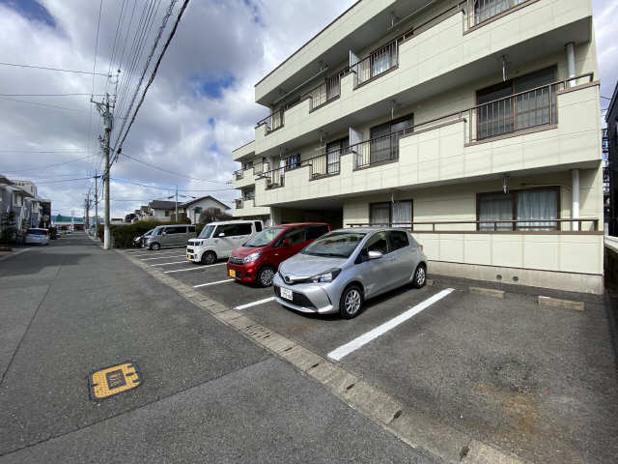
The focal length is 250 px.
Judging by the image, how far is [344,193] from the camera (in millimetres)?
9062

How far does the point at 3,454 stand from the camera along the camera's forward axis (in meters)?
1.69

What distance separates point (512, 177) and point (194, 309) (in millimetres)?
8207

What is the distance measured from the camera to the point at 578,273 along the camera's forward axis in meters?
4.96

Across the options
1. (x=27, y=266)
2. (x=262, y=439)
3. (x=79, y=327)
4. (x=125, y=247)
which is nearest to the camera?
(x=262, y=439)

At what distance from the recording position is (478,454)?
1.71 meters

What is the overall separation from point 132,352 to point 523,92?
340 inches

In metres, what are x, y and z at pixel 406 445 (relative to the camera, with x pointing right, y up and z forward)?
(0.71, -1.56, 1.80)

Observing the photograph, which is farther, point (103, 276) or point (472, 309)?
point (103, 276)

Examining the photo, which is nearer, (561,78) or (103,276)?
(561,78)

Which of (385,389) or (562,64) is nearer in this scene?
(385,389)

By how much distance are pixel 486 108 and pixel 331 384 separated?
800cm

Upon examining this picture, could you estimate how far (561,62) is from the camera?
574 centimetres

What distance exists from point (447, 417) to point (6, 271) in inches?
518

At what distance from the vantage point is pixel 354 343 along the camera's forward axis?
3.29m

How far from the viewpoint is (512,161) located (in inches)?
219

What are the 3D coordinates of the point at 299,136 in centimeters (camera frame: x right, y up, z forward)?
(-42, 434, 1119)

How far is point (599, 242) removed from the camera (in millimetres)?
4781

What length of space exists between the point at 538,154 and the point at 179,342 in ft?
25.1

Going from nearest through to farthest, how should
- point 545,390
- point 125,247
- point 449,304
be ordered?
point 545,390, point 449,304, point 125,247

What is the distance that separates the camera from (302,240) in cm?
724

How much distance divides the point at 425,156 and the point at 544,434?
6.41 metres

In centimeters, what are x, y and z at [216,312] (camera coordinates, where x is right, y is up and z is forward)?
(-171, -149, 454)
